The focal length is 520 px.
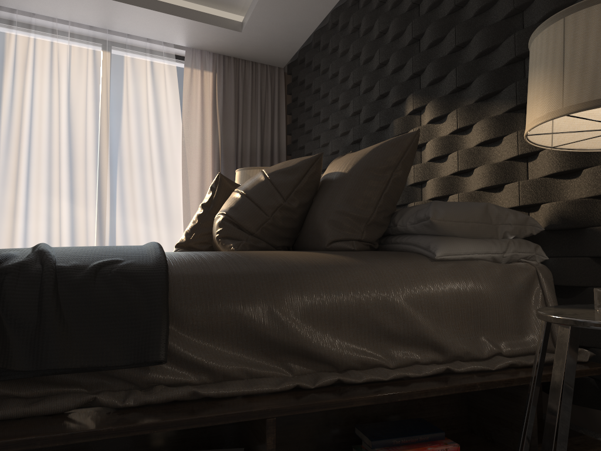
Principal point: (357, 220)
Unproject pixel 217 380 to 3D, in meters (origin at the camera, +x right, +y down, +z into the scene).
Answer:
(-0.34, 0.39, 1.26)

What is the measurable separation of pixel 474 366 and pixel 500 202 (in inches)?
34.5

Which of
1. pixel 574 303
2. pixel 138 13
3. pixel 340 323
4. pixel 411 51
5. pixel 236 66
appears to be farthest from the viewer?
pixel 236 66

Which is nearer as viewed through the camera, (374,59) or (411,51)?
(411,51)

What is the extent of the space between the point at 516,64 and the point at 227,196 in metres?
1.38

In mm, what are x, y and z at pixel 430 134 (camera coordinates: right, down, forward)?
(379, -442, 2667)

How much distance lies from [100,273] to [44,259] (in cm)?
13

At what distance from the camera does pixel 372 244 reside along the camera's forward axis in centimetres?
197

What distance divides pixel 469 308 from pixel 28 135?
12.6ft

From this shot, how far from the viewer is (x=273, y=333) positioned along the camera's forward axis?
133 centimetres

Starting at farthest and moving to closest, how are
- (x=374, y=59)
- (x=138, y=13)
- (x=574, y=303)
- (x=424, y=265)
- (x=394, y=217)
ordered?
(x=138, y=13), (x=374, y=59), (x=394, y=217), (x=574, y=303), (x=424, y=265)

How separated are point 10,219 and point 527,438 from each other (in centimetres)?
396

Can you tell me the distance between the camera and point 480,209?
1842mm

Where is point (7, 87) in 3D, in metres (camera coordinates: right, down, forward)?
(-2.65, -1.00, 3.91)

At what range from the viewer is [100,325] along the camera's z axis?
1.16 metres

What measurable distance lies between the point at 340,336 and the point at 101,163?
11.5 feet

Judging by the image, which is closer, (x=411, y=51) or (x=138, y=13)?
(x=411, y=51)

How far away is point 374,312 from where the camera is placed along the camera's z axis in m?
1.46

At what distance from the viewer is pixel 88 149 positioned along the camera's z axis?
4.21 meters

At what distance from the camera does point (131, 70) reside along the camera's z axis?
442cm

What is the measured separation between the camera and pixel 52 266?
1185 mm

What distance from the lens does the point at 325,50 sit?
13.7ft

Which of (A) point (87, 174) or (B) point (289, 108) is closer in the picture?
(A) point (87, 174)
